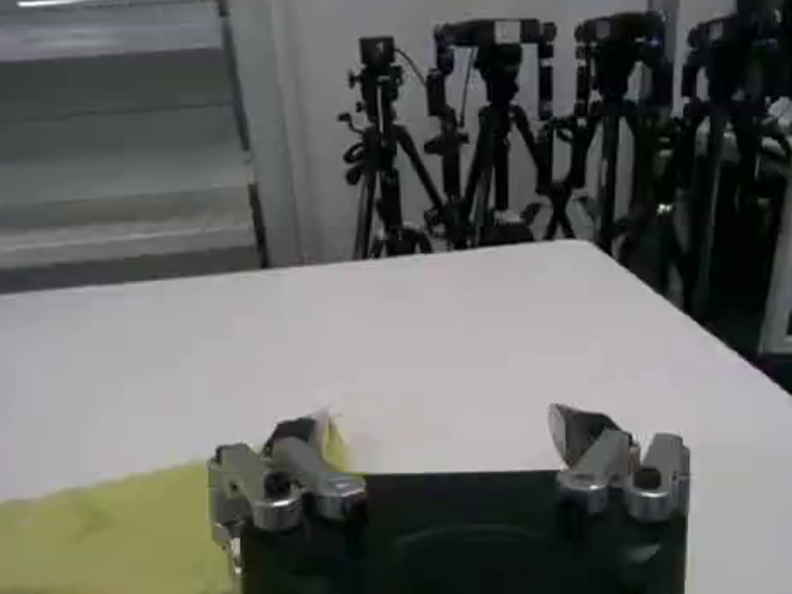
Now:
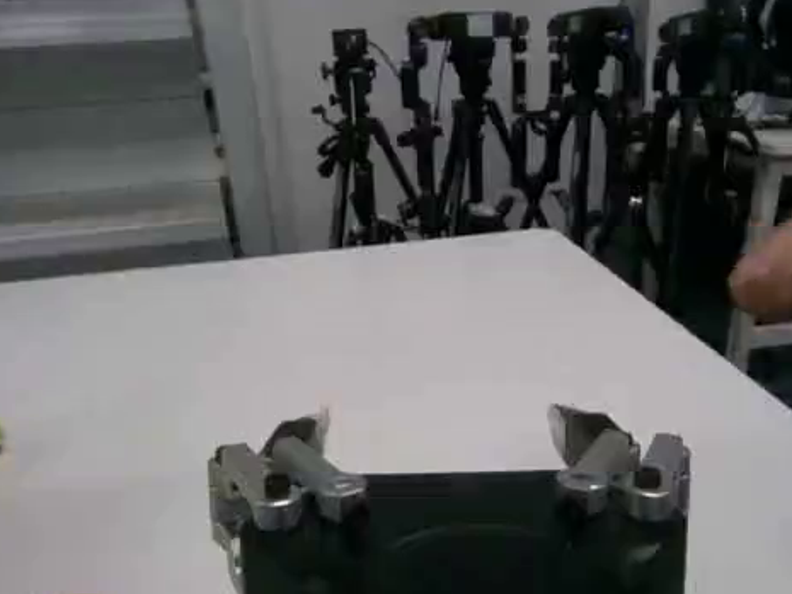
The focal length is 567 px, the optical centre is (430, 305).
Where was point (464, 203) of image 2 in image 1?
[489, 210]
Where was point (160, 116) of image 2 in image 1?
[190, 124]
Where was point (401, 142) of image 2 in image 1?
[427, 149]
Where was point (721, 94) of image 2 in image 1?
[752, 99]
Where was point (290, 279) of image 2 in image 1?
[318, 288]
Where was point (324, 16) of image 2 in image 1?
[354, 23]
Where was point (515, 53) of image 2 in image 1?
[541, 59]
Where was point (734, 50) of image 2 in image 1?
[767, 55]
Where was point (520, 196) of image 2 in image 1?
[546, 203]
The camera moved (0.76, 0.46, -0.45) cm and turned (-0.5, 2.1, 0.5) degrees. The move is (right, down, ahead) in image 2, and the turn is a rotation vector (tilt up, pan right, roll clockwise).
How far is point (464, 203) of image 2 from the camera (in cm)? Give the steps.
Match in image 1: (489, 210)
Lens distortion: small
With the camera's turn undone = (489, 210) rotated by (0.5, -2.1, -0.5) degrees = (467, 205)
Parallax in x = 467 - 464 = 3 px, too small to triangulate
Depth by eye ≈ 133.2 cm
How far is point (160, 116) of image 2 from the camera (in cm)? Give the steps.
Match in image 1: (190, 124)
Lens distortion: small
With the camera's turn undone = (190, 124) rotated by (0.5, -2.1, -0.5) degrees = (163, 118)
Parallax in x = 163 - 160 = 3 px, too small to triangulate
Depth by eye ≈ 134.2 cm
